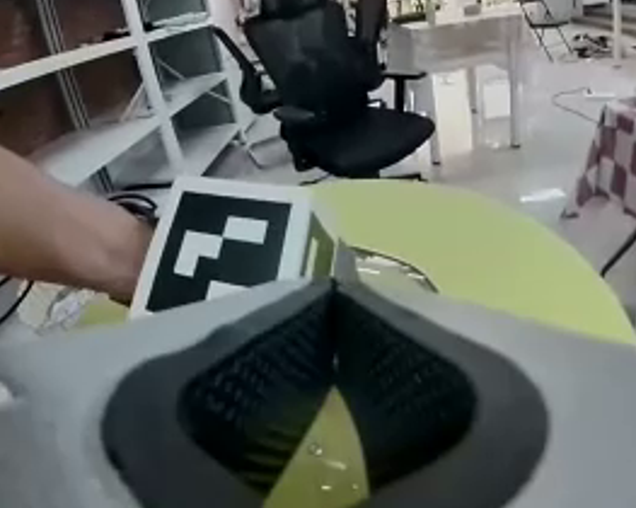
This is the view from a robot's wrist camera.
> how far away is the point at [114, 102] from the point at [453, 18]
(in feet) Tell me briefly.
7.3 feet
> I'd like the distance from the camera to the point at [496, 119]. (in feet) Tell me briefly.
It's roughly 7.6 feet from the lens.
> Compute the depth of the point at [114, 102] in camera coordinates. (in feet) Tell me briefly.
About 7.1 feet from the camera.
